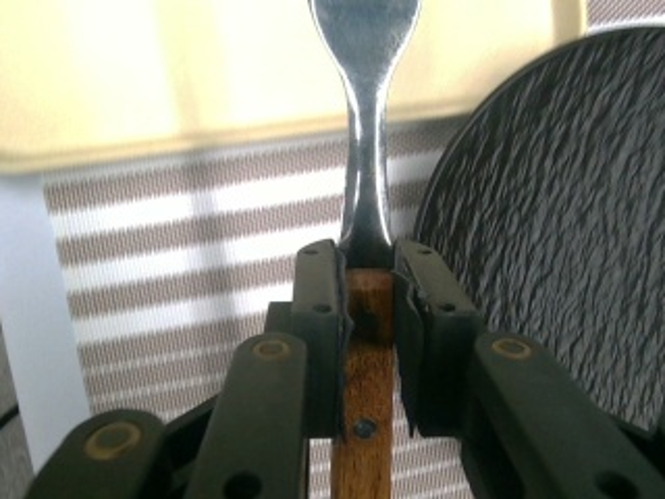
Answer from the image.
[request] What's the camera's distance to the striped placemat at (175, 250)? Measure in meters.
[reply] 0.19 m
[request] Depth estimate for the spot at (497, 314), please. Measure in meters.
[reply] 0.20 m
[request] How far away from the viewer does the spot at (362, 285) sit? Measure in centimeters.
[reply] 10 cm
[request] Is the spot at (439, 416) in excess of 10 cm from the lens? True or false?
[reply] false
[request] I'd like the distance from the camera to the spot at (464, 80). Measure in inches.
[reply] 8 in
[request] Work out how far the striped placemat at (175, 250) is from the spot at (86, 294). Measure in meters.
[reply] 0.04 m
